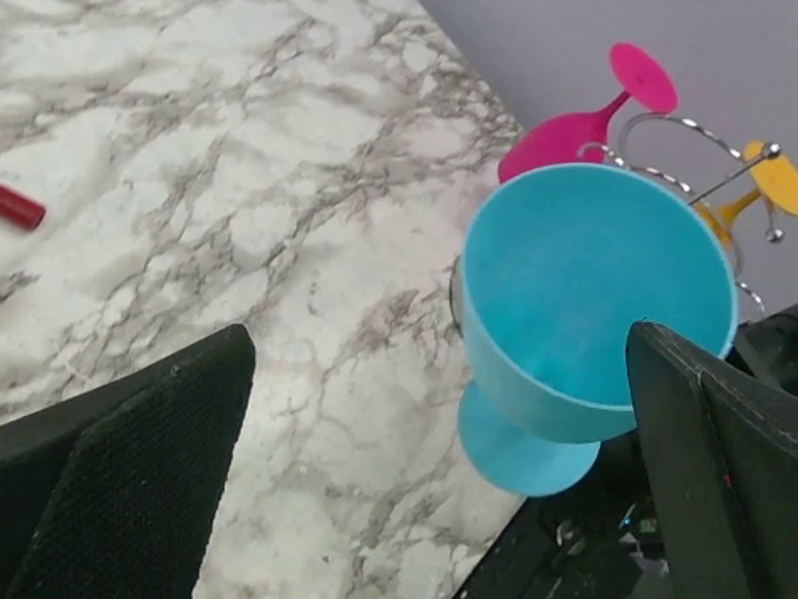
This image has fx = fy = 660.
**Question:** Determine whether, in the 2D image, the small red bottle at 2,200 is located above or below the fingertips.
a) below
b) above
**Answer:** b

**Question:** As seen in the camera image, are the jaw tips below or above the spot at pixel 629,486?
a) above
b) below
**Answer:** a

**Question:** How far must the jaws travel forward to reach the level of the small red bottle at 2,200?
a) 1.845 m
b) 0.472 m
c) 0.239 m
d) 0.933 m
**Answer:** c

